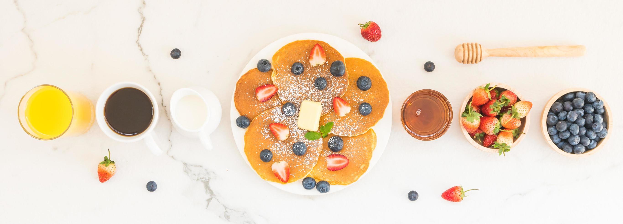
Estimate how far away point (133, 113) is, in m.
0.952
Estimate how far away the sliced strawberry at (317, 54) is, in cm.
98.6
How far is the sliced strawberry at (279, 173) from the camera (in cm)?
99.4
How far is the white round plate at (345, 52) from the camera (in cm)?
100.7
